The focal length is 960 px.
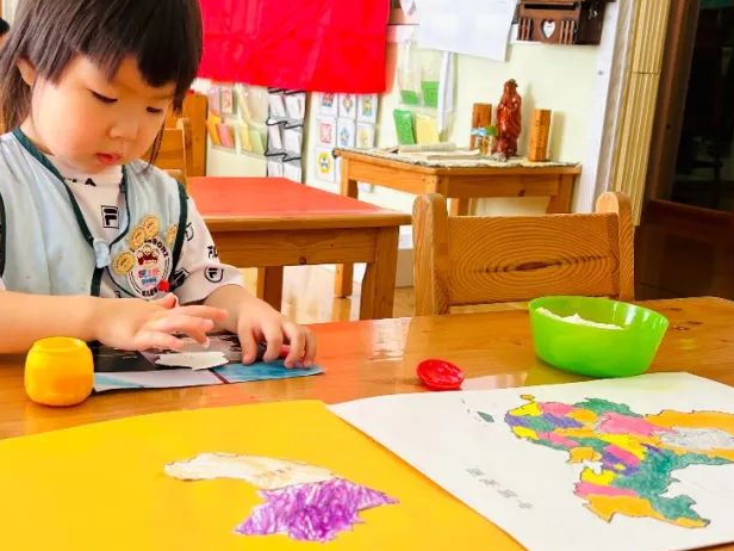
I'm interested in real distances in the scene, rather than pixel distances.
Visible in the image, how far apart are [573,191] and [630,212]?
193cm

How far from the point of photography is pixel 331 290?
12.2 ft

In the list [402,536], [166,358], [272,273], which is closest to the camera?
[402,536]

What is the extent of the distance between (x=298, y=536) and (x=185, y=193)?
77cm

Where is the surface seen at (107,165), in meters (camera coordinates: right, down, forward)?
(-0.30, -0.13, 1.09)

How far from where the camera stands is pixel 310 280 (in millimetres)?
3883

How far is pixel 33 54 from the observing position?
38.6 inches

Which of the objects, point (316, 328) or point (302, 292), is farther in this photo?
point (302, 292)

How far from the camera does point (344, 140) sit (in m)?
4.28

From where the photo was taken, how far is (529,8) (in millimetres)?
3249

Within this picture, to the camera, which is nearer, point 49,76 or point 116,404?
point 116,404

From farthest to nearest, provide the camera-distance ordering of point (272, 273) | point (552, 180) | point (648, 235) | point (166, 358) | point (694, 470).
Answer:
1. point (648, 235)
2. point (552, 180)
3. point (272, 273)
4. point (166, 358)
5. point (694, 470)

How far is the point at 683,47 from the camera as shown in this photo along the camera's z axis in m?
5.56

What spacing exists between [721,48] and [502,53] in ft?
11.9

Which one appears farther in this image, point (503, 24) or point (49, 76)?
point (503, 24)

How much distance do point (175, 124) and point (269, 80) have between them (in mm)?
1711

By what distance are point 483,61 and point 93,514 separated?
320 cm

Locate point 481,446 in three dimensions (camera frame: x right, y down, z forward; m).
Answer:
(0.08, 0.13, 0.72)

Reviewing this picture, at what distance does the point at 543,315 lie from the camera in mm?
962

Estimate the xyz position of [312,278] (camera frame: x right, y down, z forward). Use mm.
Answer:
(-224, 12, 3927)

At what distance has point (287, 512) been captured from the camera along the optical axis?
575 millimetres

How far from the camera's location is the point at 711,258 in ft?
15.9

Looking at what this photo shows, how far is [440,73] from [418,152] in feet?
1.71
